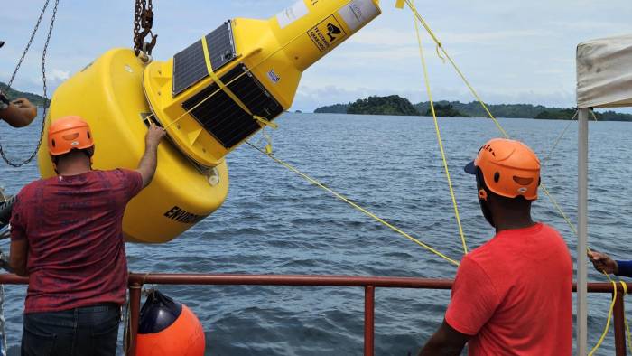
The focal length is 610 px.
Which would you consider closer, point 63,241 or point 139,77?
point 63,241

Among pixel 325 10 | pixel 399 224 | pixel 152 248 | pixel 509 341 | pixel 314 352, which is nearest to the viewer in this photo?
pixel 509 341

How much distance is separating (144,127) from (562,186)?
24.6 meters

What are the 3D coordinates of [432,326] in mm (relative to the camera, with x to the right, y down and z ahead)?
(1758, 2250, 9172)

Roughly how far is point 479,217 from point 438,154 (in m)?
24.8

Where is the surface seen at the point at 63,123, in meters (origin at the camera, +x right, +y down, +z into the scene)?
(-1.31, -0.28, 3.15)

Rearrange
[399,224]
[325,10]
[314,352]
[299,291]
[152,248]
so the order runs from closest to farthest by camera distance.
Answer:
[325,10], [314,352], [299,291], [152,248], [399,224]

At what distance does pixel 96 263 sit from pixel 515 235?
2093 millimetres

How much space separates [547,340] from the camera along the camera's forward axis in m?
2.41

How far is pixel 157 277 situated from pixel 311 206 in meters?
16.2

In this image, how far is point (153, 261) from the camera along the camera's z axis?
1248 centimetres

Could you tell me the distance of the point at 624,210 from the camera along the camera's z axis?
808 inches

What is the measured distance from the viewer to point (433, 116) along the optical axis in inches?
181

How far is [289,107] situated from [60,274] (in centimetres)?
181

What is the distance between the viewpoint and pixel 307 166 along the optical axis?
32219 millimetres

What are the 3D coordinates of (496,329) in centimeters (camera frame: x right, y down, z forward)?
(72, 60, 241)

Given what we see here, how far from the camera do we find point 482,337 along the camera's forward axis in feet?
8.09

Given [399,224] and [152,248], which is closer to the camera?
[152,248]

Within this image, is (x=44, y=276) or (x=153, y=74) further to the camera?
(x=153, y=74)

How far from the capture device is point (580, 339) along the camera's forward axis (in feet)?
10.6

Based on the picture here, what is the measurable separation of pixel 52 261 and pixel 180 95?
4.30ft

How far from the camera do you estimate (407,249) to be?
46.0 ft

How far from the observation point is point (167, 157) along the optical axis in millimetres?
3867
